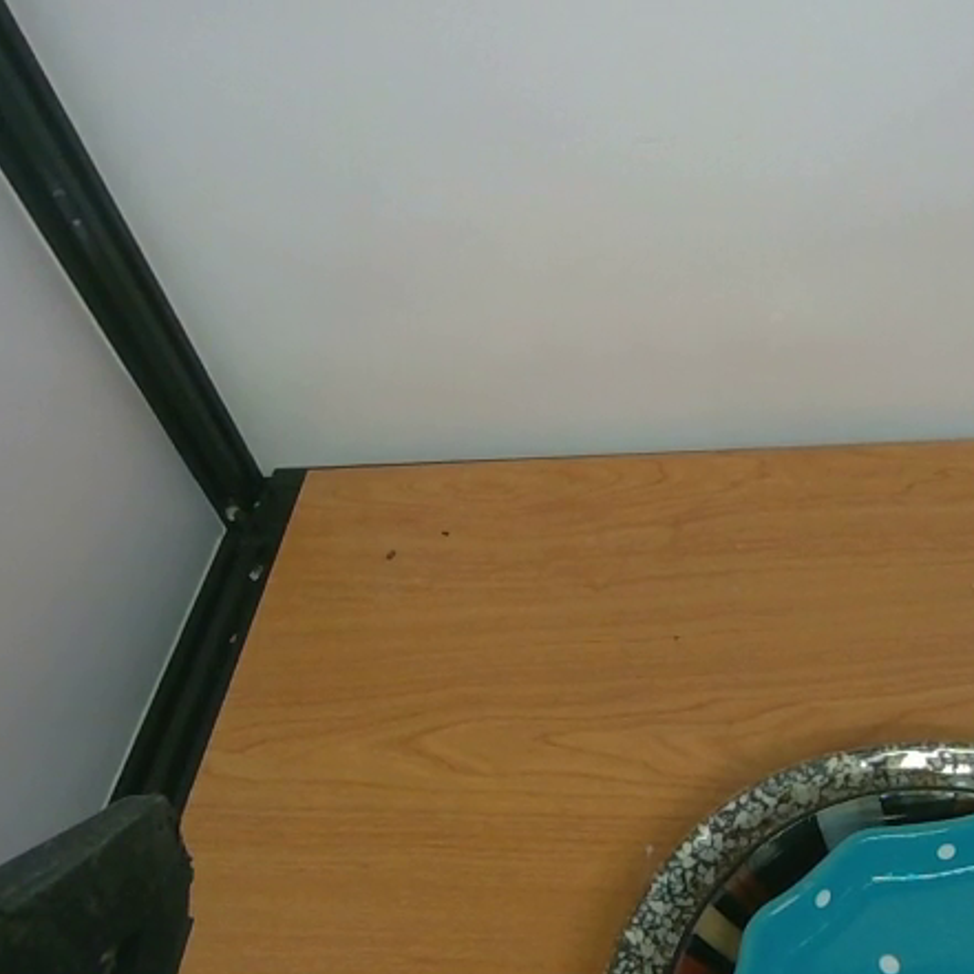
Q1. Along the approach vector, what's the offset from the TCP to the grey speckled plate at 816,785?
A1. 8.6 in from the fingertips.

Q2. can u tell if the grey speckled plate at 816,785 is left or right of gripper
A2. Right!

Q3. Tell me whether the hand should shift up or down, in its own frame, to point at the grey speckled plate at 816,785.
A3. Move the gripper down.

